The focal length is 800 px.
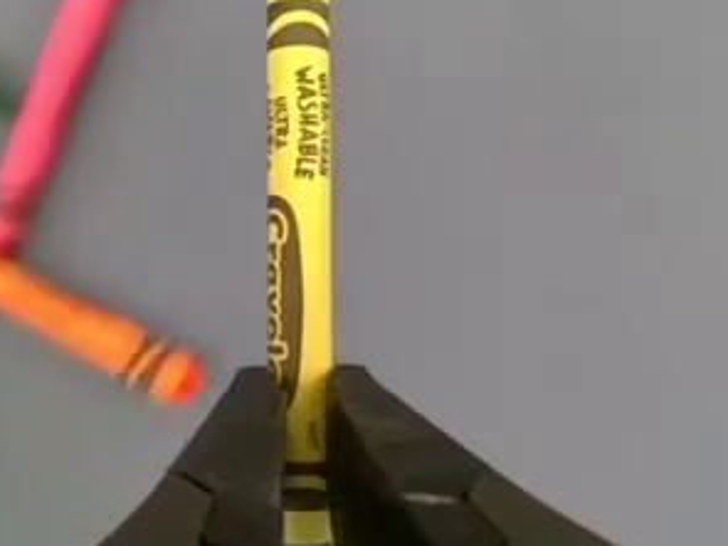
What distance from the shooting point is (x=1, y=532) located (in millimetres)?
160

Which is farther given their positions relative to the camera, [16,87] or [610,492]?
[610,492]

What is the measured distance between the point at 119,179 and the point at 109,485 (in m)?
0.06

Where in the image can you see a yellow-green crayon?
[297,161]

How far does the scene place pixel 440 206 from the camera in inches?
6.42

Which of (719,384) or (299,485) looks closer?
(299,485)

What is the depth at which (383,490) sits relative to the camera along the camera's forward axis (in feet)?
0.24

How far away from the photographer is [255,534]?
63 millimetres

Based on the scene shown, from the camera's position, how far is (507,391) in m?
0.17

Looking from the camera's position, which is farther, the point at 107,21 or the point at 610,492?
the point at 610,492

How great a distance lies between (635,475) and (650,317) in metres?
0.04

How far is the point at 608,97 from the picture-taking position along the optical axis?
165mm

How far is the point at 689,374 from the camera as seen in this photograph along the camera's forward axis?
0.592 feet

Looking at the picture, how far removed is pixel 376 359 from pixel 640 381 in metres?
0.06

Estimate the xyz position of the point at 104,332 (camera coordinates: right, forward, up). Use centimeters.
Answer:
(-5.0, 14.9, -1.1)

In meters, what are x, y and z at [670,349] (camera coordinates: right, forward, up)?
(0.062, 0.178, -0.016)

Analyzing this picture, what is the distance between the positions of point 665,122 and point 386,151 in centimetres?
5.5

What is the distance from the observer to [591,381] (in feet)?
0.58
